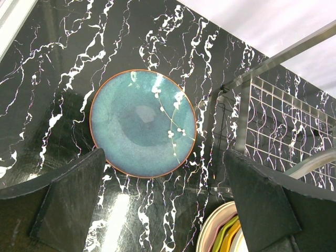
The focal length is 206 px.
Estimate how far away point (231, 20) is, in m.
0.552
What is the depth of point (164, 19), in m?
0.503
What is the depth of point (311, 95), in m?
0.694
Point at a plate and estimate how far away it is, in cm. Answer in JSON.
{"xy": [142, 123], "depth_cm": 41.3}
